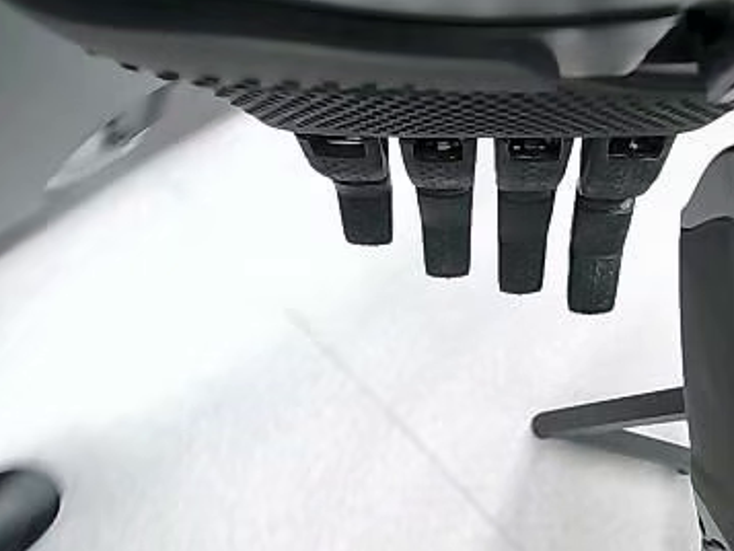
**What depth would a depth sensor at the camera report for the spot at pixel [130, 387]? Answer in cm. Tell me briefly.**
Depth: 60.2cm.

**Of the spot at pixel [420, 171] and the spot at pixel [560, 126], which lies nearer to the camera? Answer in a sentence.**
The spot at pixel [560, 126] is closer to the camera.

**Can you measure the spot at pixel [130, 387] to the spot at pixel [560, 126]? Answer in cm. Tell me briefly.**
Roughly 58.1cm.

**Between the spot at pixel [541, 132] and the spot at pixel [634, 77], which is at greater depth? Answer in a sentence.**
I think the spot at pixel [541, 132].

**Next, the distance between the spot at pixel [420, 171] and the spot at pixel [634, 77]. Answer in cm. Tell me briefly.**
About 7.6cm, straight-line.

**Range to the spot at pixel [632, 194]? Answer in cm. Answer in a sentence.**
I'd say 13.5cm.

